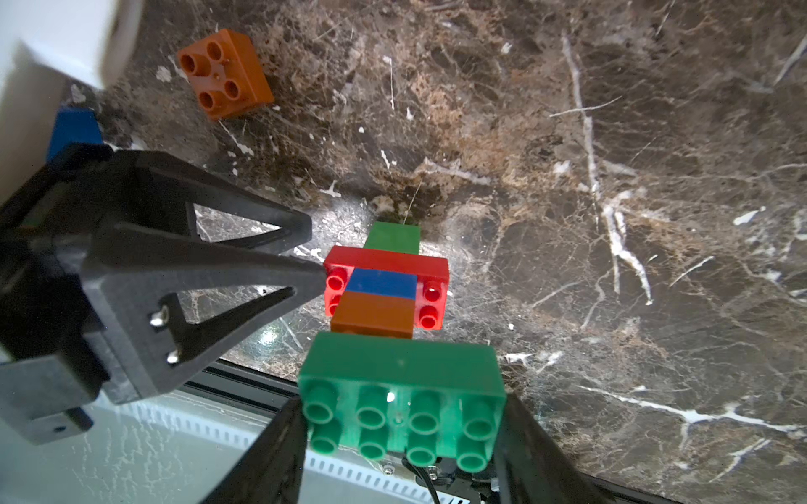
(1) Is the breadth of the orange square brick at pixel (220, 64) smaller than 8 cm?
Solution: yep
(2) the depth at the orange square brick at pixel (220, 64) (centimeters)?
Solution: approximately 14.1 cm
